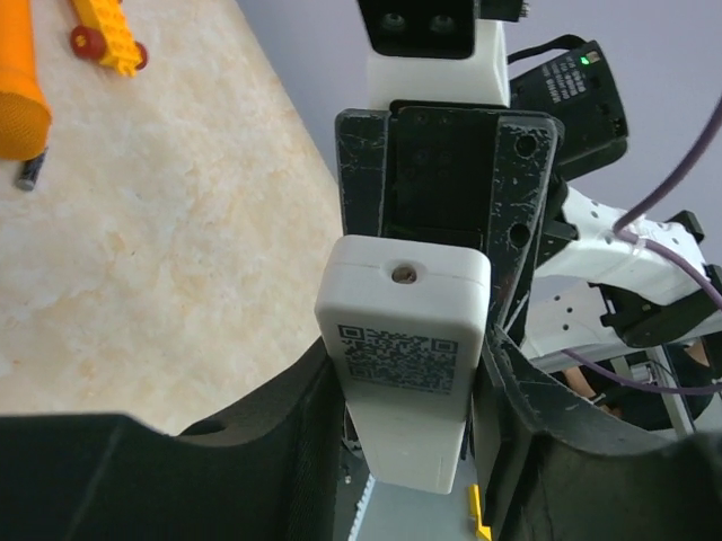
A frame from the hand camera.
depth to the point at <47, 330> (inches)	14.5
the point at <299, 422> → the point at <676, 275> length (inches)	16.7
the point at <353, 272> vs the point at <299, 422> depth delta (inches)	0.9
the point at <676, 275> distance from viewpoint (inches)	15.5
